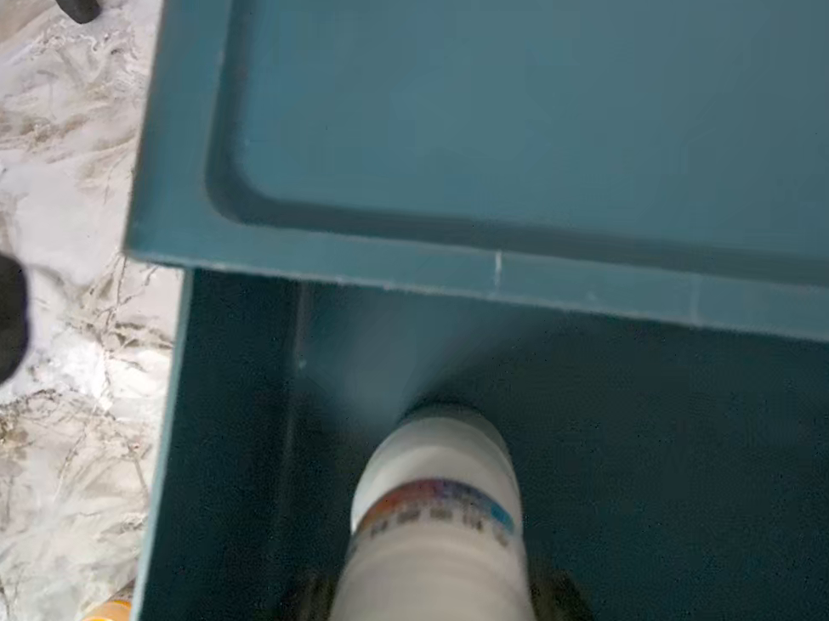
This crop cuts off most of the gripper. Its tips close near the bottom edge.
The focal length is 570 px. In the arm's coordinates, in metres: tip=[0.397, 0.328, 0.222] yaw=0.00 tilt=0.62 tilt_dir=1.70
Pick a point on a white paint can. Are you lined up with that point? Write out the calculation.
White paint can: at (437, 561)
Spot straight below the gripper: (435, 598)
Gap right in the picture ≈ 0.001 m
Gap up in the picture ≈ 0.010 m
Picture right, in the arm's axes = (cos(yaw), sin(yaw)) = (cos(0.00), sin(0.00)) = (1.000, 0.000)
Picture up, in the arm's axes = (-sin(yaw), cos(yaw)) = (0.000, 1.000)
Move = gap right × picture right + gap up × picture up = 0.001 × (1.000, 0.000) + 0.010 × (0.000, 1.000) = (0.001, 0.010) m
Goal = tip + move = (0.397, 0.328) + (0.001, 0.010) = (0.398, 0.338) m
Length of the move = √(0.001² + 0.010²) = 0.010 m
Lined up (within 0.02 m)? 0.010 < 0.02, so yes
